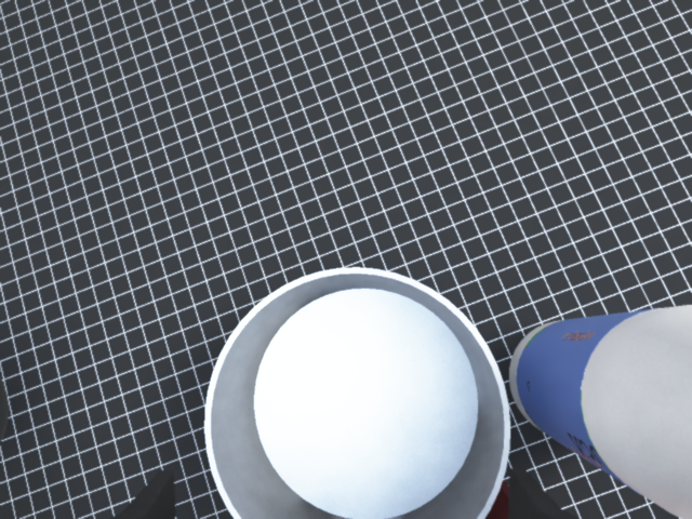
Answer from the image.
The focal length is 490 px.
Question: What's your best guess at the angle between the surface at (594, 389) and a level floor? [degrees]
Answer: 90°

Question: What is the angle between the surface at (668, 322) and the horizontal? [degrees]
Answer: 65°

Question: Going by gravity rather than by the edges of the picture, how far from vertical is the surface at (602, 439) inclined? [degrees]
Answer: 0°

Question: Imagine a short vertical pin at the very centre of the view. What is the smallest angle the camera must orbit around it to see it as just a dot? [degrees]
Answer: 11°

